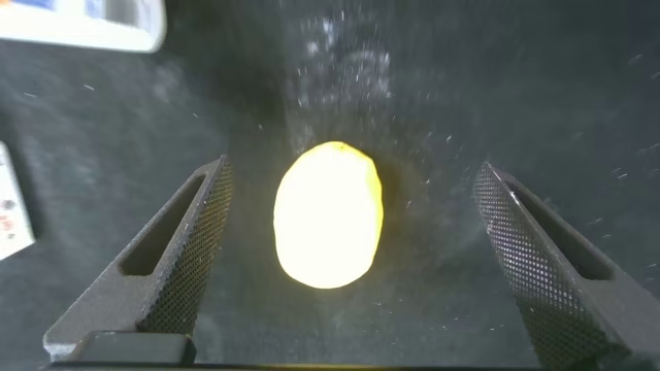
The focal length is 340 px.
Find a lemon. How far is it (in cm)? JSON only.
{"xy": [328, 204], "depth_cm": 16.3}
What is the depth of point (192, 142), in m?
0.209
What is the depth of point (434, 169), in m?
0.199
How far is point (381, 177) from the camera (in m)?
0.205
